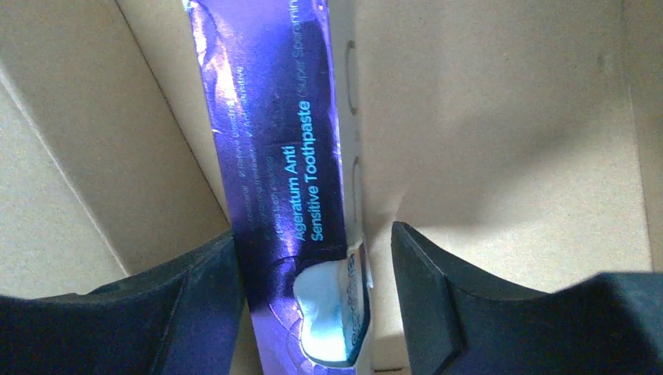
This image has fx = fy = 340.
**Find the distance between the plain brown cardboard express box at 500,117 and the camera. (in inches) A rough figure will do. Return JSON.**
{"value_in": 5}

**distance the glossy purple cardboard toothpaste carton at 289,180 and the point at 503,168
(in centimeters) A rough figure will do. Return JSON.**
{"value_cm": 9}

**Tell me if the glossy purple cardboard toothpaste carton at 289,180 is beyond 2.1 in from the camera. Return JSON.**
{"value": true}

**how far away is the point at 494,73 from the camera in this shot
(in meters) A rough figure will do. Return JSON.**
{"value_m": 0.13}

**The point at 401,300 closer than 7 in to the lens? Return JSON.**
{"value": true}

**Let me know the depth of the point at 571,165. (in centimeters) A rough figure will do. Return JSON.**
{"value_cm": 14}

